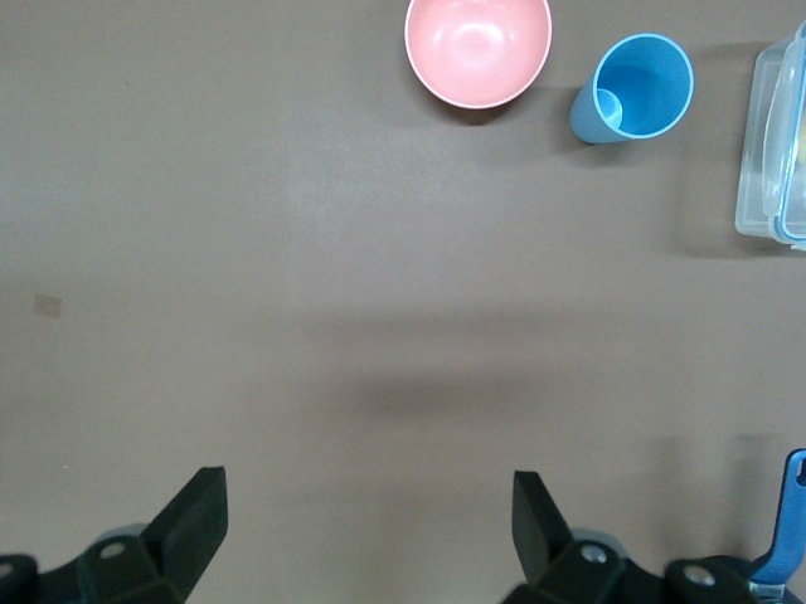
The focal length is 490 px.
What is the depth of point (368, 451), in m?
0.567
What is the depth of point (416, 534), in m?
0.583
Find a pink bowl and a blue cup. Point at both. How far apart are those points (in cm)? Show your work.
Pink bowl: pixel (476, 50), depth ~ 49.0 cm
Blue cup: pixel (636, 95), depth ~ 47.0 cm
Offset in the image plane ~ 16.2 cm
Depth offset = 49.0 - 47.0 = 2.0 cm
Total distance = sqrt(offset in the image plane**2 + depth offset**2) = sqrt(16.2**2 + 2.0**2) = 16.3 cm
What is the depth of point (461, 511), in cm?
57.7
